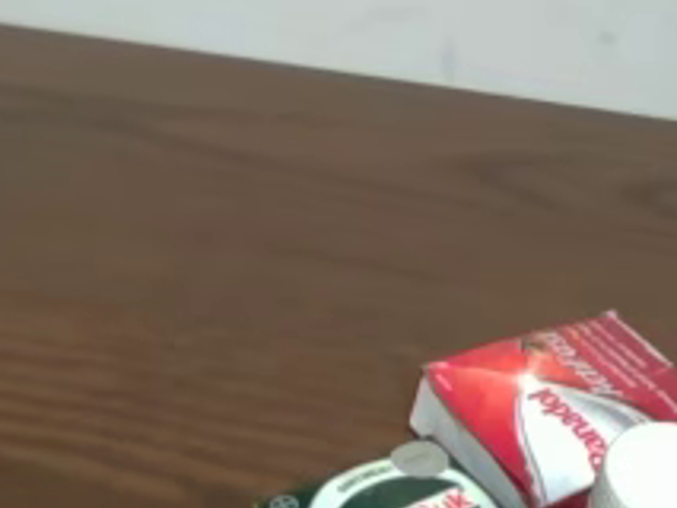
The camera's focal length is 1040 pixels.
The photo places the spot at pixel <284, 490> at a depth of 33.8 cm.
Along the camera's viewing axis, the spot at pixel <640, 188> is 52.3 cm out.
Looking through the camera, the spot at pixel <11, 242> is about 45.6 cm away.
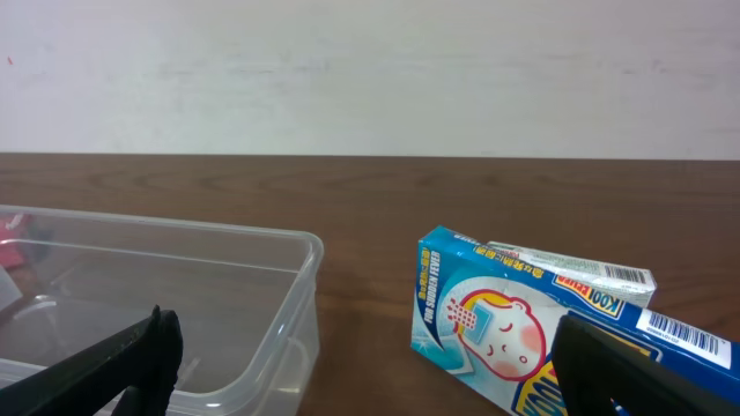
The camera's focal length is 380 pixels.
The photo places the spot at pixel <186, 165> at a depth of 62.6 cm.
Along the camera's viewing axis, the spot at pixel <585, 20> is 48.1 cm out.
Looking through the camera, the spot at pixel <467, 376> is about 25.9 cm away.
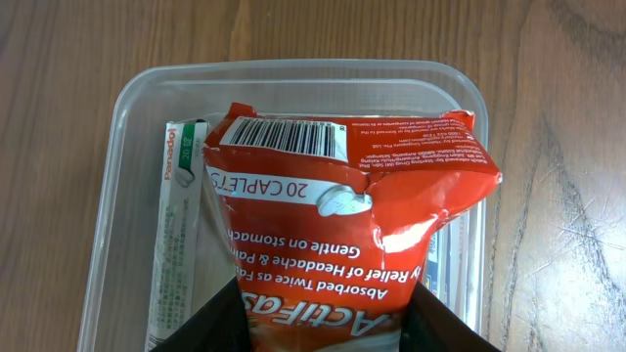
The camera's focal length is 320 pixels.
The photo places the spot at pixel <608, 252> at a depth of 16.0 cm.
Along the camera's viewing axis, the spot at pixel <500, 98> is 18.1 cm out.
Looking through the camera, the spot at pixel <474, 21> is about 18.9 cm away.
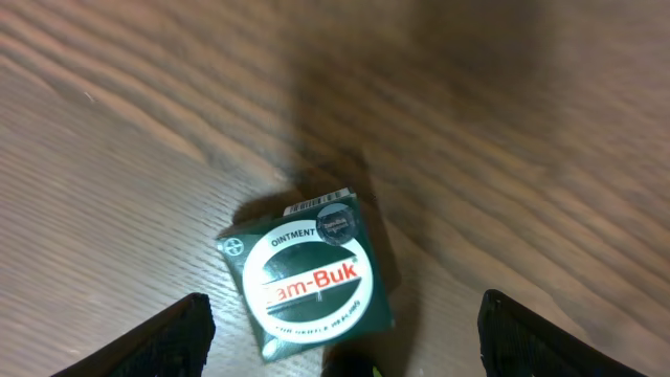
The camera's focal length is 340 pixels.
The photo places the spot at pixel <404, 130> at a depth of 16.4 cm.
Along the camera's viewing axis, the spot at pixel <219, 158> is 16.5 cm out.
Looking through the camera, the spot at pixel <560, 124> is about 16.5 cm away.
